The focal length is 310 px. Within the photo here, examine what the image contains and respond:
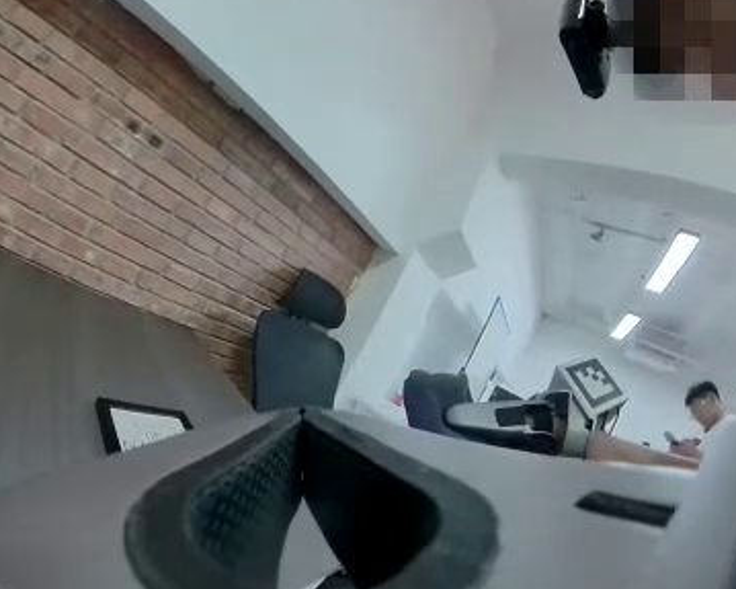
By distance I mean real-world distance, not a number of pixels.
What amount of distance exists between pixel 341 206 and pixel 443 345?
4.418 ft

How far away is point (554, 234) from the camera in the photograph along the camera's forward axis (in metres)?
3.466

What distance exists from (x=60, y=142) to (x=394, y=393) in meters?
1.674

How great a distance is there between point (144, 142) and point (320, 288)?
78.6 centimetres

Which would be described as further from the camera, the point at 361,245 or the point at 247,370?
the point at 361,245

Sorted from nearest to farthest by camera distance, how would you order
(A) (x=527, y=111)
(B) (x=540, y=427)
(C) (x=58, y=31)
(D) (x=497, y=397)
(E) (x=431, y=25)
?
(B) (x=540, y=427)
(C) (x=58, y=31)
(E) (x=431, y=25)
(A) (x=527, y=111)
(D) (x=497, y=397)

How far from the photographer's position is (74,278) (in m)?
0.577

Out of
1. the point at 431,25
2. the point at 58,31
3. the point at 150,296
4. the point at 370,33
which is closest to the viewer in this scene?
the point at 58,31

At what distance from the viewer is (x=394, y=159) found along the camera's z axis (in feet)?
3.928

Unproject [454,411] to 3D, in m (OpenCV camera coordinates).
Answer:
(0.088, 0.116, 0.309)

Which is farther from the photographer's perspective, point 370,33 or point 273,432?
point 370,33

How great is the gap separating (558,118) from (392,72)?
0.931m

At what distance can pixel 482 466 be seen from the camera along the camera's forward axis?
3.01 inches

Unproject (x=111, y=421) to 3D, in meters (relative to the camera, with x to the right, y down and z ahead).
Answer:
(-0.331, 0.185, 0.315)

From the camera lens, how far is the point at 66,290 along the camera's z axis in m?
0.518

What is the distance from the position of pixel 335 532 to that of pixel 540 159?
1.665m

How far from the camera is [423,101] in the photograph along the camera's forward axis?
1.228 m

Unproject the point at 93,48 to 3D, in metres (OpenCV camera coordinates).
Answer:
(-0.620, -0.585, 0.408)

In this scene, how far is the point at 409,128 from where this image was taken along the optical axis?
1.206 meters

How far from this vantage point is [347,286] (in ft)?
4.752

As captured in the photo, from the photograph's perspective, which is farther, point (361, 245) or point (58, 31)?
point (361, 245)

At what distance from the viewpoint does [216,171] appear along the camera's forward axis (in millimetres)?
791

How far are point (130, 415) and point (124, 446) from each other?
7.2 cm
